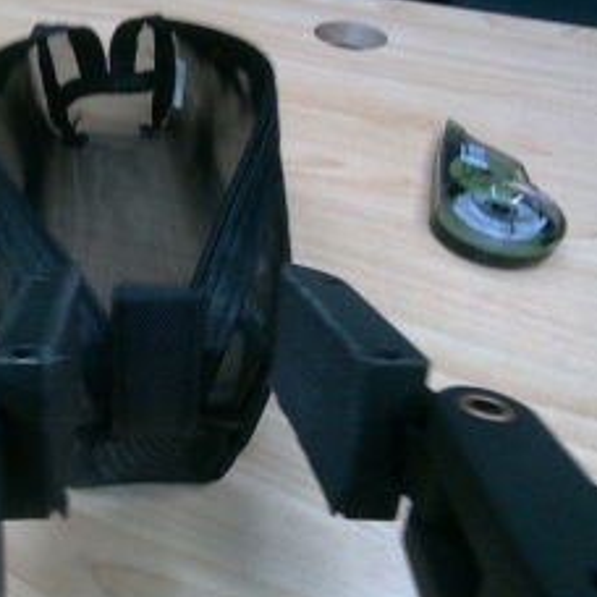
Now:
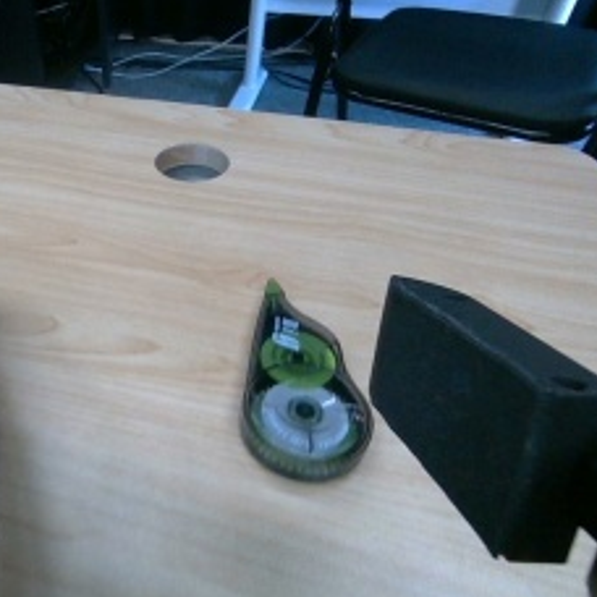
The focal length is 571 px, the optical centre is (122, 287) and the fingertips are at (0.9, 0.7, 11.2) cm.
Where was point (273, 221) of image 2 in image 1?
[438, 85]
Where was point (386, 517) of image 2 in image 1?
[574, 299]
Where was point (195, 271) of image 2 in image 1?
[367, 115]
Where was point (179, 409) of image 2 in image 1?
[369, 209]
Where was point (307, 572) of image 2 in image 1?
[504, 326]
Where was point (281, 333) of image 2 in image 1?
[468, 155]
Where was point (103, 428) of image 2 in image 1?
[301, 215]
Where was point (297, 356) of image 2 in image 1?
[486, 173]
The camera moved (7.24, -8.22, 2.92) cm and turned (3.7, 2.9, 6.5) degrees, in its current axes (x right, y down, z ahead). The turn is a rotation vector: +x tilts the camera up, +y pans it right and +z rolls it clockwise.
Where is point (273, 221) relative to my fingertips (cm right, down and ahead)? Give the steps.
Match in image 1: (438, 85)
Lens distortion: small
With the camera's turn undone = (438, 85) rotated by (-3.7, -2.9, -6.5) degrees = (374, 99)
Parallax in y = 99 - 221 = -122 px
Pixels from centre = 99 - 287 = -188 px
Depth = (focal length × move down - pixels from centre × move ahead) / parallax = (571 × (-8.22) - (-188) × 2.92) / (-122) = (-4693.62 - (-548.96)) / (-122) = -4144.66 / (-122) = 34.0 cm
Right of the camera = (x - centre x) × depth / focal length = (273 - 122) × 34.0 / 571 = 9.0 cm
Down from the camera = (y - centre y) × depth / focal length = (221 - 287) × 34.0 / 571 = -3.9 cm
Offset = (right, down, depth) - fingertips = (9.0, -3.9, 34.0) - (0.9, 0.7, 11.2) = (8.1, -4.6, 22.8) cm
Between the fingers? no
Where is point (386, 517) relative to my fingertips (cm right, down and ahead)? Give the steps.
Match in image 1: (574, 299)
Lens distortion: small
With the camera's turn undone = (574, 299) rotated by (-3.7, -2.9, -6.5) degrees = (530, 287)
Parallax in y = 287 - 517 = -230 px
Pixels from centre = 287 - 287 = 0 px
Depth = (focal length × move down - pixels from centre × move ahead) / parallax = (571 × (-8.22) - 0 × 2.92) / (-230) = (-4693.62 - 0) / (-230) = -4693.62 / (-230) = 20.4 cm
Right of the camera = (x - centre x) × depth / focal length = (386 - 122) × 20.4 / 571 = 9.4 cm
Down from the camera = (y - centre y) × depth / focal length = (517 - 287) × 20.4 / 571 = 8.2 cm
Offset = (right, down, depth) - fingertips = (9.4, 8.2, 20.4) - (0.9, 0.7, 11.2) = (8.5, 7.5, 9.2) cm
Between the fingers? no
